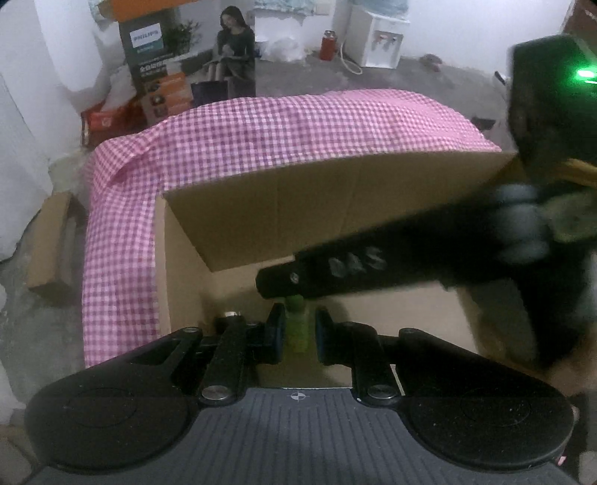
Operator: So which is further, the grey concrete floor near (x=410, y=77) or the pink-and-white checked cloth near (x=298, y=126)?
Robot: grey concrete floor
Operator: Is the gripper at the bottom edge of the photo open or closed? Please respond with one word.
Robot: Open
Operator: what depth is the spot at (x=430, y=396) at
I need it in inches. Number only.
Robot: 2.2
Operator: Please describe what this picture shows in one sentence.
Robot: A black gripper is positioned over an open cardboard box that rests on a pink-and-white checked cloth, while another dark device marked with lettering reaches in from the right and a room with a grey floor is visible in the background.
